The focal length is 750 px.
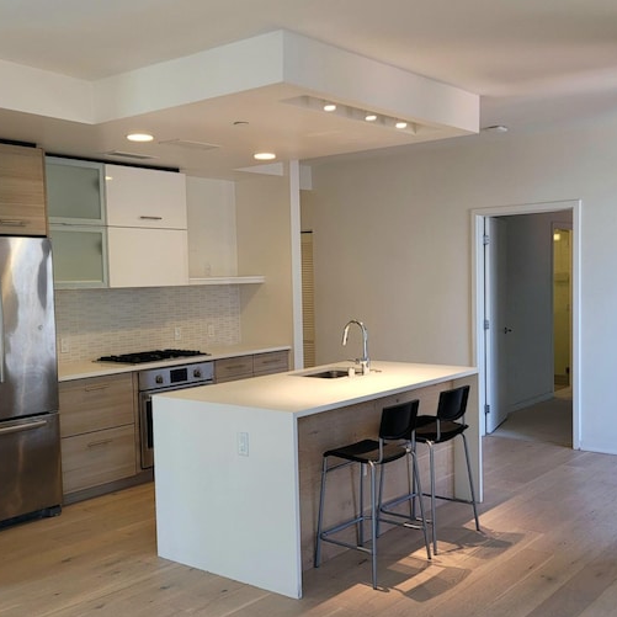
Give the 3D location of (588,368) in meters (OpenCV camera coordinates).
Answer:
(2.28, 0.49, 6.16)

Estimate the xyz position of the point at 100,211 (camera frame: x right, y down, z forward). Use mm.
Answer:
(-1495, -697, 5412)

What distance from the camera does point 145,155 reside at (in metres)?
5.32

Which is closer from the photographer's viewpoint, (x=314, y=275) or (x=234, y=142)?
(x=234, y=142)

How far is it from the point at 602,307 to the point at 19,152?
14.6ft

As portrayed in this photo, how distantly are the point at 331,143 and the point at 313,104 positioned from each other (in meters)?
1.10

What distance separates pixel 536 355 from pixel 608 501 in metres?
3.77

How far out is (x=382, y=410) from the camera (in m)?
4.04

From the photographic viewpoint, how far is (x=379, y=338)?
744 centimetres

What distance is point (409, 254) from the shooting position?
23.5 feet

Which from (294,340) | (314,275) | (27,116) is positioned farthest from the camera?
(314,275)

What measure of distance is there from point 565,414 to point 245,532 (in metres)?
5.16

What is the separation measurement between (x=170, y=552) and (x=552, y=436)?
160 inches

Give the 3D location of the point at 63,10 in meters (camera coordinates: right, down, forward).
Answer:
(-1.02, -1.23, 3.15)

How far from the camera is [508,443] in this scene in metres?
6.57

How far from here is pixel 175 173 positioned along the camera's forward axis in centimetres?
594

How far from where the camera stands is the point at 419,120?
14.6ft

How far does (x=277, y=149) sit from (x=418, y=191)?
7.16 ft

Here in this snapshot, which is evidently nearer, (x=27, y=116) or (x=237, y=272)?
(x=27, y=116)

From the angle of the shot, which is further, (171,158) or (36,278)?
(171,158)

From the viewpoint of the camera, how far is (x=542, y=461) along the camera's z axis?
593 cm

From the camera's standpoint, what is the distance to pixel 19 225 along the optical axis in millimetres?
4534

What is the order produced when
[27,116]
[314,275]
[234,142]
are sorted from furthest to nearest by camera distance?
1. [314,275]
2. [234,142]
3. [27,116]
